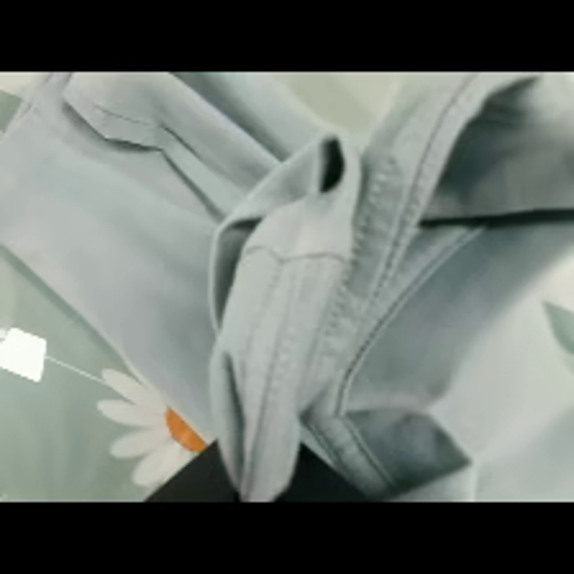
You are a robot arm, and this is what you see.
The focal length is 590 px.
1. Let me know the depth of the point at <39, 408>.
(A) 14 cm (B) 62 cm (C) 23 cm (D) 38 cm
(D) 38 cm
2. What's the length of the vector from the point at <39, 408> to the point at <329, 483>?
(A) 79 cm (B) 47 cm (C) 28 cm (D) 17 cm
(C) 28 cm
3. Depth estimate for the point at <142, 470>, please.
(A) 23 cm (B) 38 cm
(B) 38 cm
